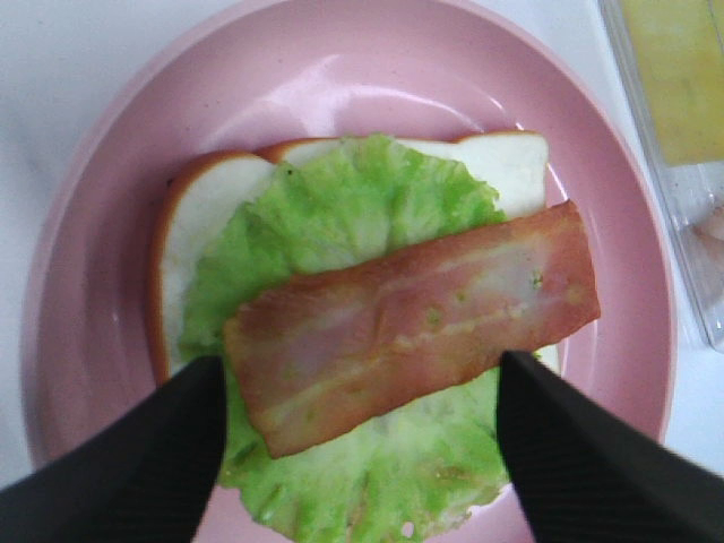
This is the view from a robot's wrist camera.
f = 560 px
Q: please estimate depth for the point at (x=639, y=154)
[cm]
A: The range from the camera to the point at (x=639, y=154) is 25.5 cm.
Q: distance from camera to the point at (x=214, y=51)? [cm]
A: Seen from the camera, the point at (x=214, y=51) lies at a depth of 14.6 cm.
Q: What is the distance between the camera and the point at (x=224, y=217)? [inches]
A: The point at (x=224, y=217) is at a depth of 5.7 in.
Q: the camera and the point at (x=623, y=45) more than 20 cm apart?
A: yes
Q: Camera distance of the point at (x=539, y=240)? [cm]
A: Seen from the camera, the point at (x=539, y=240) lies at a depth of 18.0 cm.
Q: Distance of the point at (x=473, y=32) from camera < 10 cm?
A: no
